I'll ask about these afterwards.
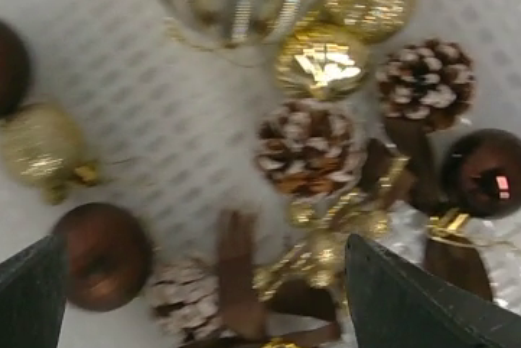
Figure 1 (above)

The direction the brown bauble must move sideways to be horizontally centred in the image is right.
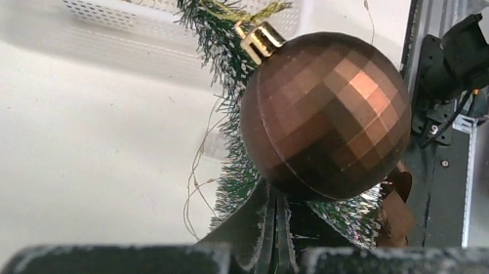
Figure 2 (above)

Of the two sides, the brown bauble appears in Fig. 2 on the right.
